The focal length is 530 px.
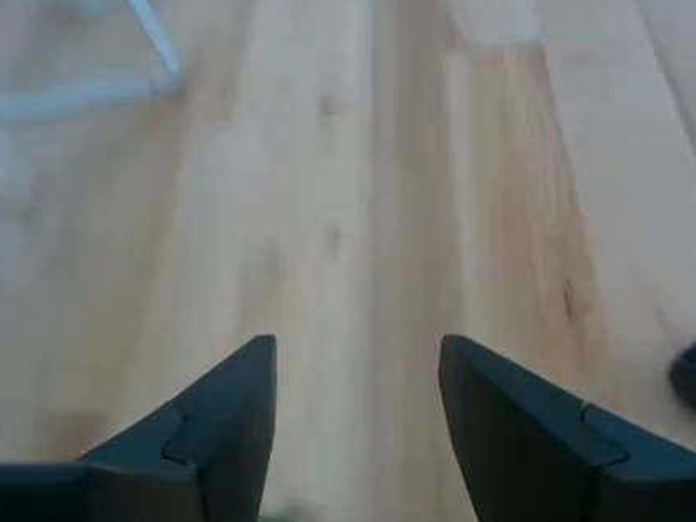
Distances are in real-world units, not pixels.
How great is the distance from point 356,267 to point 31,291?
154 millimetres

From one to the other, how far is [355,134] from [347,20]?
0.087m

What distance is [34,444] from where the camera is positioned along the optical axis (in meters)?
0.196

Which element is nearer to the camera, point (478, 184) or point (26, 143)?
point (478, 184)

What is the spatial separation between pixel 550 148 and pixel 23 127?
0.293 m

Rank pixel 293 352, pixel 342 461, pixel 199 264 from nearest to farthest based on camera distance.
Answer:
pixel 342 461
pixel 293 352
pixel 199 264

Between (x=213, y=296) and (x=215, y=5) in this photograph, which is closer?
(x=213, y=296)

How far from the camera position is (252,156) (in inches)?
9.94

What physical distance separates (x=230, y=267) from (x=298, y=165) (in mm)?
59

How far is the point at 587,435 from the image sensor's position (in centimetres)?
6.7

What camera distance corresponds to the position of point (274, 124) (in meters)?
0.261

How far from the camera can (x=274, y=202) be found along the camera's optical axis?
0.769ft

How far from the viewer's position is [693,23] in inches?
9.41

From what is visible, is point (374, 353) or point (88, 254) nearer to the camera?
point (374, 353)

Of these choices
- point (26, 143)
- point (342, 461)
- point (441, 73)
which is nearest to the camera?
point (342, 461)

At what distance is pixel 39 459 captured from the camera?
7.56 inches

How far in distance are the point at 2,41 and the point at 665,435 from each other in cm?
45.4

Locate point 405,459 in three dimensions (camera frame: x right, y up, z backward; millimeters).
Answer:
(18, -63, -168)

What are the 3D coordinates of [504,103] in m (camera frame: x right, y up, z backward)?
(0.069, 0.070, -0.237)

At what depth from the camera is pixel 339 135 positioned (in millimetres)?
248

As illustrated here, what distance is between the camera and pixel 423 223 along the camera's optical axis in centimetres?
21.3

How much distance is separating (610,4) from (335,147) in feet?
0.485

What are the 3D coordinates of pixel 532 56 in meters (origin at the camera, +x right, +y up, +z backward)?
(0.085, 0.095, -0.249)
